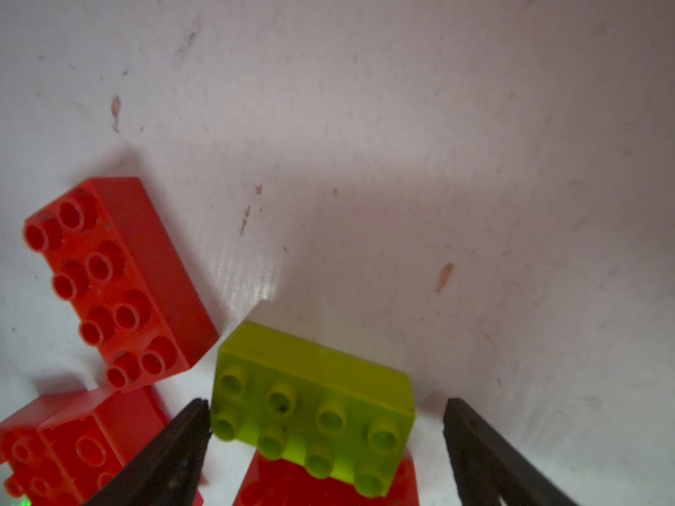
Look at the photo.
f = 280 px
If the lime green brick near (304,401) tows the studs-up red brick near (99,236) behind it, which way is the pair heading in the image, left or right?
right
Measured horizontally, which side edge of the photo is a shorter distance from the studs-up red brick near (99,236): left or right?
left
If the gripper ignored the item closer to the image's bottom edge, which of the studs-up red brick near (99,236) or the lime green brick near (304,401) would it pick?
the studs-up red brick
